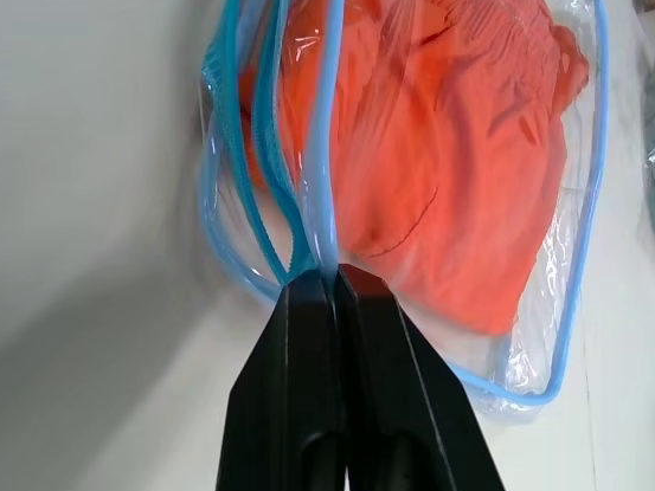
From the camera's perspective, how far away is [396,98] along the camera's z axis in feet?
0.535

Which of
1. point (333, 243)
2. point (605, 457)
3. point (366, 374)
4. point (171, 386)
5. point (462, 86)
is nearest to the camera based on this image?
point (366, 374)

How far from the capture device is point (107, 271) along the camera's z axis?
0.396 ft

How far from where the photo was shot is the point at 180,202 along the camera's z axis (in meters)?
0.138

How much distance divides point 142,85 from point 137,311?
0.068 metres

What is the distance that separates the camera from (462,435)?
0.060 metres

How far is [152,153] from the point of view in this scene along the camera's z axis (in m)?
0.136

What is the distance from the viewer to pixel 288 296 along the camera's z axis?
78 mm

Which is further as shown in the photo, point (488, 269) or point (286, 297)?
point (488, 269)

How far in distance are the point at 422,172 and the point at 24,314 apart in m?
0.130

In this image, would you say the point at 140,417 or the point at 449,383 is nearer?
the point at 449,383

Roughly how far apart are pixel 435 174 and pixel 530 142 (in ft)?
0.224

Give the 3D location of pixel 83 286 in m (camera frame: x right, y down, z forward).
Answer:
(-0.062, 0.010, 0.116)

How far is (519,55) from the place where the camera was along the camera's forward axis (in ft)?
0.701

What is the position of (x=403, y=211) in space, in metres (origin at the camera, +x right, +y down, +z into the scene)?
(0.026, -0.012, 0.165)

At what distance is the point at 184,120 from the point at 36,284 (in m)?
0.065

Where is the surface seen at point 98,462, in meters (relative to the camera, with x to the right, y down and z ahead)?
(-0.055, 0.052, 0.110)

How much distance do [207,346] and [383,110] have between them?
3.72 inches

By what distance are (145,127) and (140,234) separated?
0.033 meters

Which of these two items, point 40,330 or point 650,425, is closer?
point 40,330

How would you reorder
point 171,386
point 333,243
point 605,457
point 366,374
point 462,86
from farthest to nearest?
point 605,457 > point 462,86 > point 171,386 > point 333,243 > point 366,374

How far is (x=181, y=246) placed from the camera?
0.135m

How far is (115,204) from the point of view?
0.126 meters
